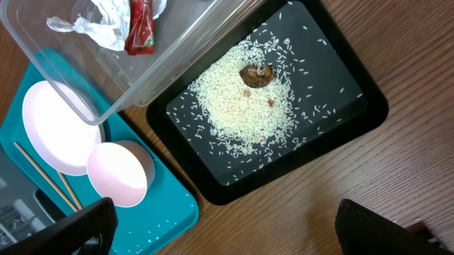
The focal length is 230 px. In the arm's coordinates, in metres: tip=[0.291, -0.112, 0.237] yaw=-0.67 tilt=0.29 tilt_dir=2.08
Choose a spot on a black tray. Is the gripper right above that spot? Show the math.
Black tray: at (224, 183)
Where the gripper would land: (273, 99)
Offset right in the picture ≈ -0.070 m
Offset up in the picture ≈ -0.145 m
Picture right, in the arm's axes = (cos(yaw), sin(yaw)) = (cos(-0.67), sin(-0.67)) = (0.784, -0.621)
Picture up, in the arm's axes = (-sin(yaw), cos(yaw)) = (0.621, 0.784)
Move = offset right · picture right + offset up · picture up = -0.070 · (0.784, -0.621) + (-0.145) · (0.621, 0.784) = (-0.145, -0.070) m
Goal = tip + move = (0.291, -0.112) + (-0.145, -0.070) = (0.146, -0.182) m
Distance to move = √((-0.145)² + (-0.070)²) = 0.161 m
Lined up (within 0.02 m)? 0.161 ≥ 0.02, so no
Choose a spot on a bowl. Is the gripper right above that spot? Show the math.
Bowl: at (120, 165)
Where the gripper would land: (273, 99)
Offset right in the picture ≈ -0.260 m
Offset up in the picture ≈ -0.134 m
Picture right, in the arm's axes = (cos(yaw), sin(yaw)) = (cos(-0.67), sin(-0.67)) = (0.784, -0.621)
Picture up, in the arm's axes = (-sin(yaw), cos(yaw)) = (0.621, 0.784)
Move = offset right · picture right + offset up · picture up = -0.260 · (0.784, -0.621) + (-0.134) · (0.621, 0.784) = (-0.287, 0.056) m
Goal = tip + move = (0.291, -0.112) + (-0.287, 0.056) = (0.004, -0.056) m
Distance to move = √((-0.287)² + 0.056²) = 0.292 m
Lined up (within 0.02 m)? 0.292 ≥ 0.02, so no
